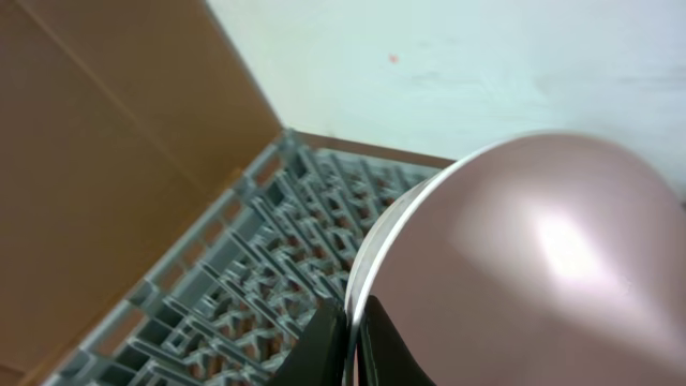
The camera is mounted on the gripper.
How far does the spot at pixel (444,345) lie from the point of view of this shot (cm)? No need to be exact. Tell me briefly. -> I'd estimate 13 centimeters.
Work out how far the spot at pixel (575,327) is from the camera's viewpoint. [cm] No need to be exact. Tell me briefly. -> Roughly 13 centimeters from the viewpoint.
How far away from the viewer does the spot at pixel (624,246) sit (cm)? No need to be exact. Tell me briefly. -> It's 12 centimeters away.
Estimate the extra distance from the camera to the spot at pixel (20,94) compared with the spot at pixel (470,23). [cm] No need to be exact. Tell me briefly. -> Around 10 centimeters deeper.
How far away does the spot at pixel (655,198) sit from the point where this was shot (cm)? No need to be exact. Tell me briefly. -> The spot at pixel (655,198) sits about 11 centimeters away.
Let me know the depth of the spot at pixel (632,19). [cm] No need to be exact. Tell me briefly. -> 27 centimeters from the camera.
